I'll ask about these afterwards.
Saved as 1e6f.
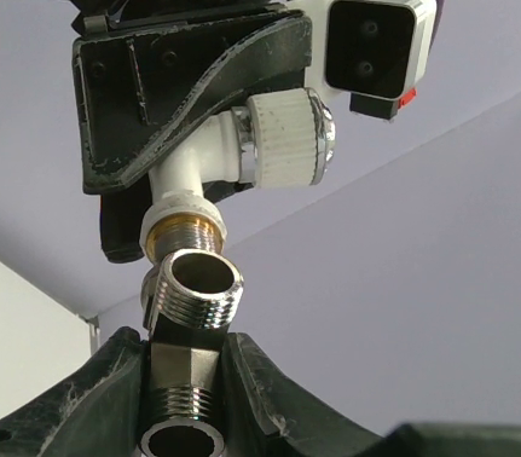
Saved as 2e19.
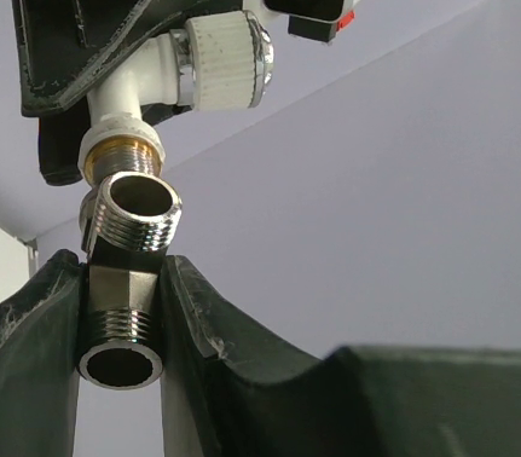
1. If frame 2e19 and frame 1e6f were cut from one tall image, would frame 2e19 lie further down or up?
down
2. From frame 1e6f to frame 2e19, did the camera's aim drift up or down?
down
